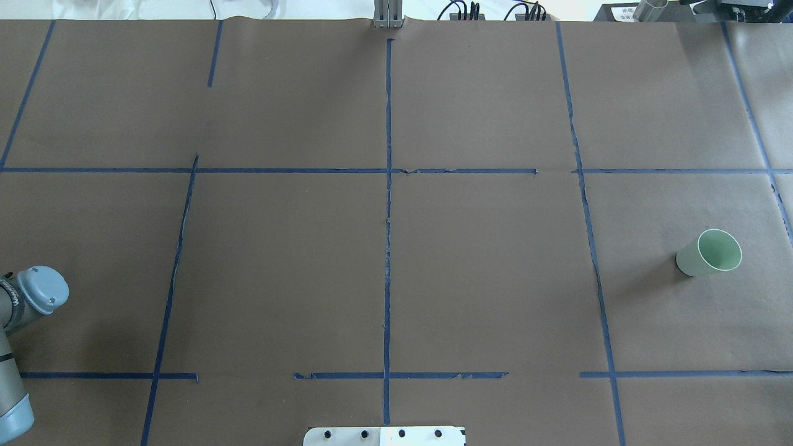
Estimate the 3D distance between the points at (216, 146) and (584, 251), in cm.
77.9
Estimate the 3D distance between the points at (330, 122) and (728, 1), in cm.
114.0
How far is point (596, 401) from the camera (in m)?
0.745
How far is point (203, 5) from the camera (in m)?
1.198
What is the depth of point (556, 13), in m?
1.168
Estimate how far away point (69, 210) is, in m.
0.859
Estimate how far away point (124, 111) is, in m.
0.941
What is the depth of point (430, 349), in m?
0.770
